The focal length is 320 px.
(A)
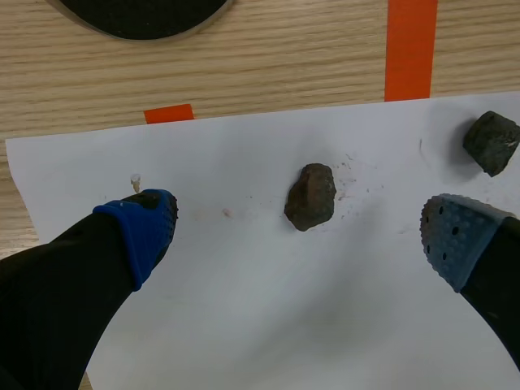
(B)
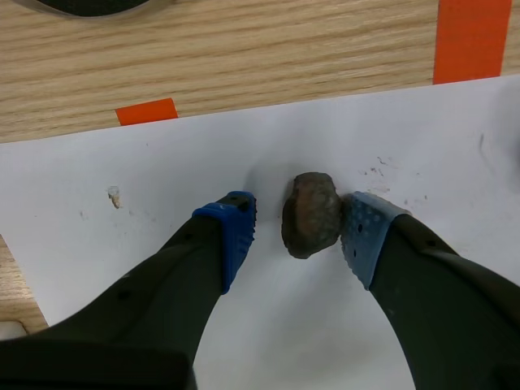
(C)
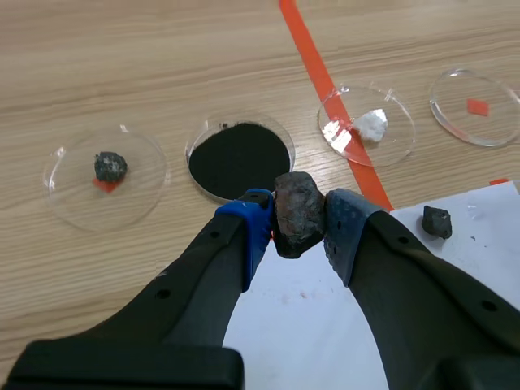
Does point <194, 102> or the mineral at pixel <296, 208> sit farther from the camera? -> Point <194, 102>
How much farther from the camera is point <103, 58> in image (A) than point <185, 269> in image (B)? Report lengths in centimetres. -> 3.7 cm
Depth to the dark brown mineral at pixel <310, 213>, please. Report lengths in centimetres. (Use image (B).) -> 11.9 cm
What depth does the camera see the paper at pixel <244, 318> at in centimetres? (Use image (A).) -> 17.2 cm
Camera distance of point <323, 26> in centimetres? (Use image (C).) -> 35.0 cm
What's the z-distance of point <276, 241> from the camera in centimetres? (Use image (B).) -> 12.5 cm
